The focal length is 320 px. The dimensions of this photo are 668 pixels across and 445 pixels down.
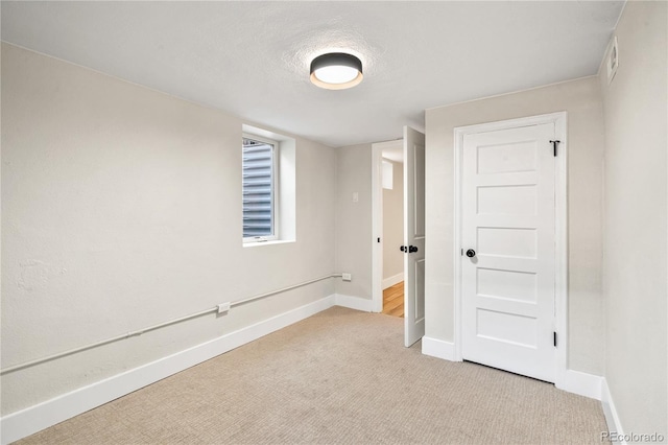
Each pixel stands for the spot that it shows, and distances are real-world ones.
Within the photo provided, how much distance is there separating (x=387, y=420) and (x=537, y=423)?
2.91 ft

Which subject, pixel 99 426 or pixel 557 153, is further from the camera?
pixel 557 153

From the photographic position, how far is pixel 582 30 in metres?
1.68

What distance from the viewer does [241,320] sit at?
125 inches

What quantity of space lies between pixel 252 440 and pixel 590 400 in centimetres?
221

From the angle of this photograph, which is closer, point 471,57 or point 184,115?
point 471,57

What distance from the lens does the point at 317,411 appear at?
6.81 ft

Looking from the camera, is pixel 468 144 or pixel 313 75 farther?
pixel 468 144

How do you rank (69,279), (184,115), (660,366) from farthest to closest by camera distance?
(184,115) > (69,279) > (660,366)

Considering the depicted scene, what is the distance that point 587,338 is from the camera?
2.25 m

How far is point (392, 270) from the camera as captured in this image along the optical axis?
5.73 m

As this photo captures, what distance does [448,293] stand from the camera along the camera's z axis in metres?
2.81

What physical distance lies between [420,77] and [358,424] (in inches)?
89.3

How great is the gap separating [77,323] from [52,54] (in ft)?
5.34

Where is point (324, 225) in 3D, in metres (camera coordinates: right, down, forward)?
(-0.13, 0.03, 4.33)

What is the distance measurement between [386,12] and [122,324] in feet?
8.31

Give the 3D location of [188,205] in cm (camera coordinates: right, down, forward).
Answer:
(-122, -14, 271)

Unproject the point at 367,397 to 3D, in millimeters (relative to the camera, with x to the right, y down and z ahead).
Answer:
(233, 1203, 2232)

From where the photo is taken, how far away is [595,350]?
2.22 meters

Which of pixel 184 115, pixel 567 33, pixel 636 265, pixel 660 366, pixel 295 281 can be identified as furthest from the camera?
pixel 295 281

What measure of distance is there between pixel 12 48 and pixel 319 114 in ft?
6.72

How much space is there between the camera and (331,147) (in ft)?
14.5

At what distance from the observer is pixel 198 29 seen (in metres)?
1.67
